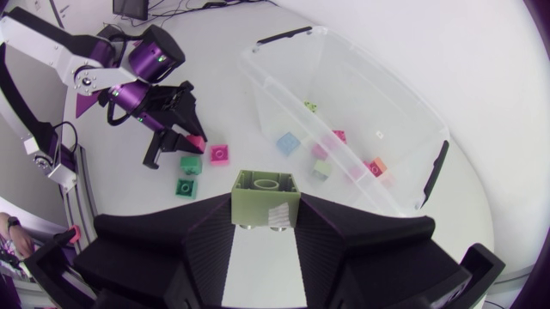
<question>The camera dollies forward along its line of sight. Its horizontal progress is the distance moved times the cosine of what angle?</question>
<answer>63 degrees.</answer>
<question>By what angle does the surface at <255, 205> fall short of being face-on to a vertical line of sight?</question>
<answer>35 degrees.</answer>
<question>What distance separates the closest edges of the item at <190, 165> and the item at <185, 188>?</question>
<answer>1.3 cm.</answer>
